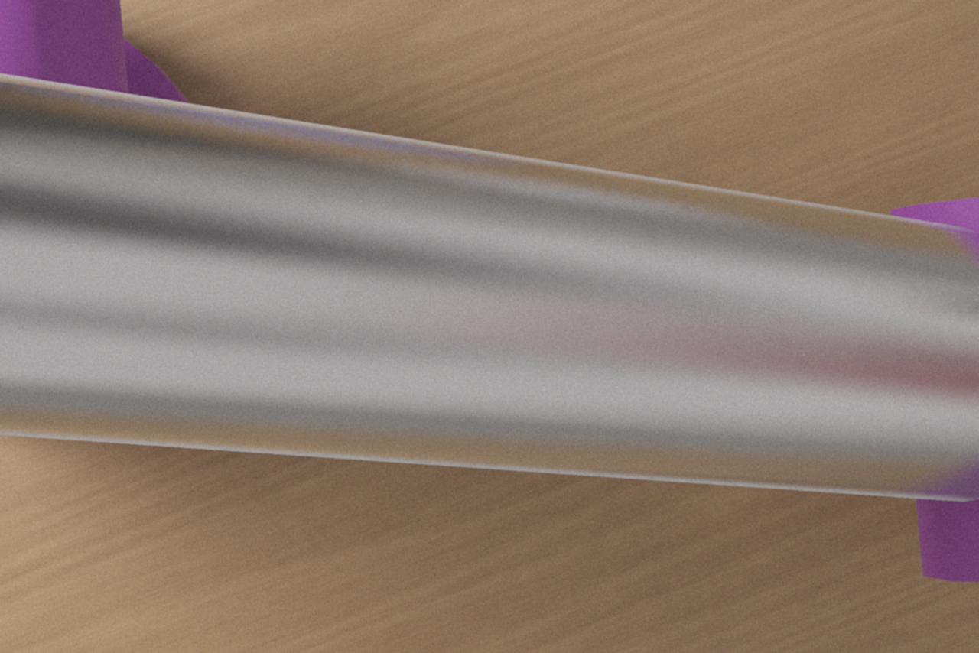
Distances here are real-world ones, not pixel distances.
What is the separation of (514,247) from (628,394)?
45mm

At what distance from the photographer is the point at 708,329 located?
580 millimetres

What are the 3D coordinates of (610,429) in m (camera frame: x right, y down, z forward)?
(0.026, 0.022, 0.576)

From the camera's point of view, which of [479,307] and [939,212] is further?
[939,212]

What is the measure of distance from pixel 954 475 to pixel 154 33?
28.9 cm

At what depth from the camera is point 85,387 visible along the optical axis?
500mm

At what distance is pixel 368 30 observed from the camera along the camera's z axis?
800 mm

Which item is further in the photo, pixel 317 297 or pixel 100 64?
pixel 100 64

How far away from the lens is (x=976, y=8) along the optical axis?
0.800 meters

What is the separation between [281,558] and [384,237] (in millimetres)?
287

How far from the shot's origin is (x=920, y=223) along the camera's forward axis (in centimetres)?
65.7

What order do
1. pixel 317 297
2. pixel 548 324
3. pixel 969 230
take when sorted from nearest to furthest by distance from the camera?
pixel 317 297 < pixel 548 324 < pixel 969 230

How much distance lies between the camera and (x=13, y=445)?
2.625 ft

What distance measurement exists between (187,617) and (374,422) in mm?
274

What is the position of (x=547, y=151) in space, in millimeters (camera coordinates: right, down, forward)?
(17, -52, 800)

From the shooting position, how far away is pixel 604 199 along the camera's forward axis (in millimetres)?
577

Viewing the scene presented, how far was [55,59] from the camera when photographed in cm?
67.7

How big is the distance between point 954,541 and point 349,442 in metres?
0.204

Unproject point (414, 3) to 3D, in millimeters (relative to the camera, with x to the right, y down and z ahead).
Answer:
(-22, -97, 800)

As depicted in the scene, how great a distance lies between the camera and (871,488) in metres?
0.647

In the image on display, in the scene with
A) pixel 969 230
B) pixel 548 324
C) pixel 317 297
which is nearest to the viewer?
pixel 317 297
